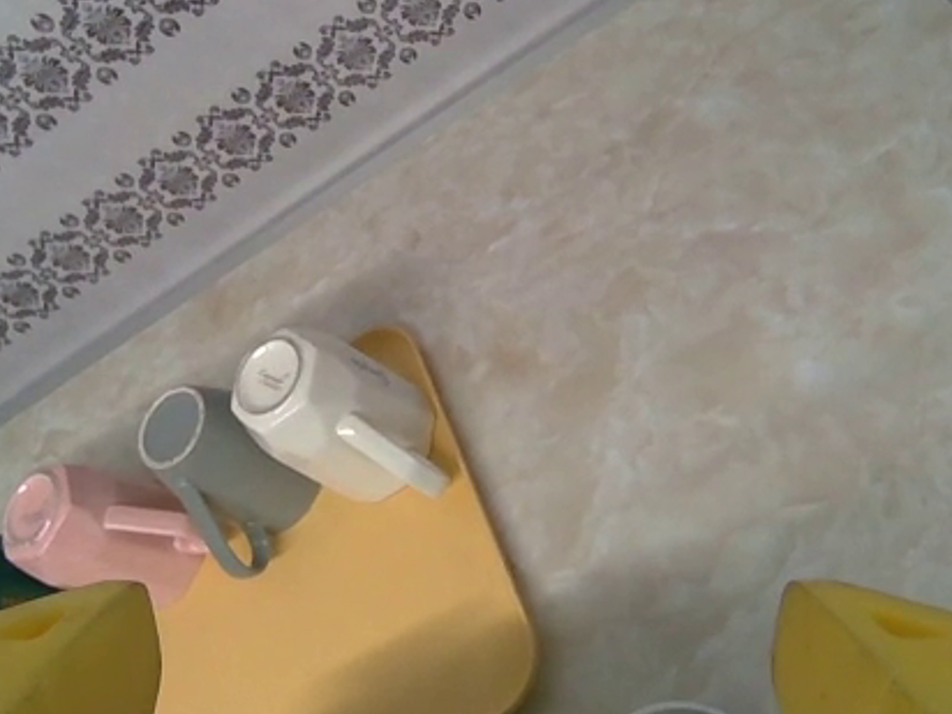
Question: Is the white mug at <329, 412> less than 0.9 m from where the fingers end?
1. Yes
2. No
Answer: 1. Yes

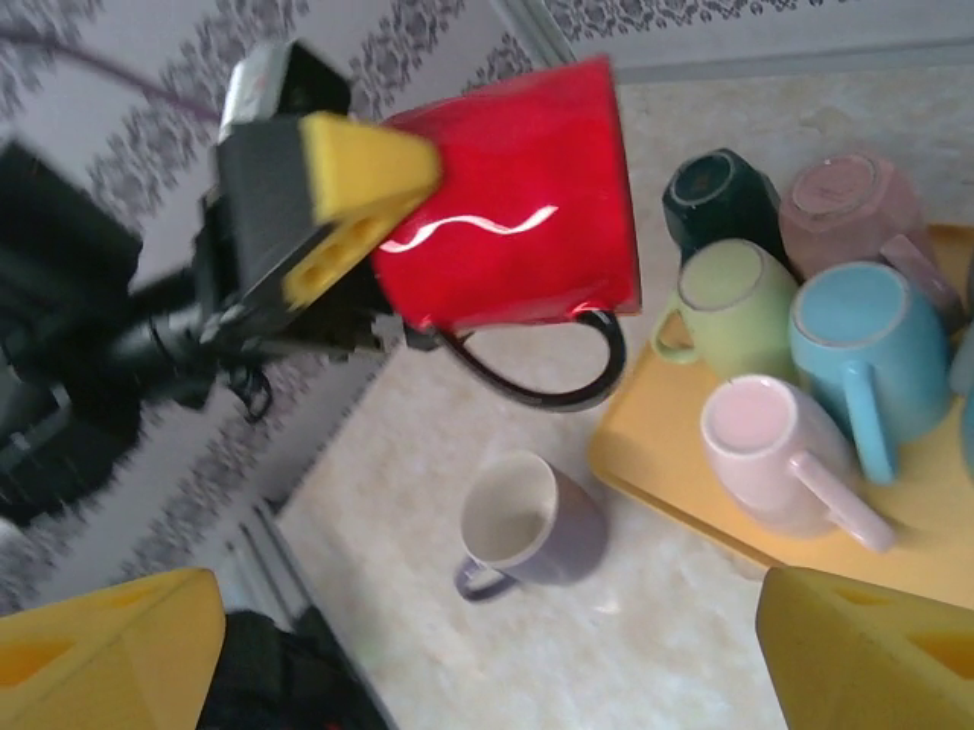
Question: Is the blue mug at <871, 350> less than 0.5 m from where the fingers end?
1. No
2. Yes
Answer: 2. Yes

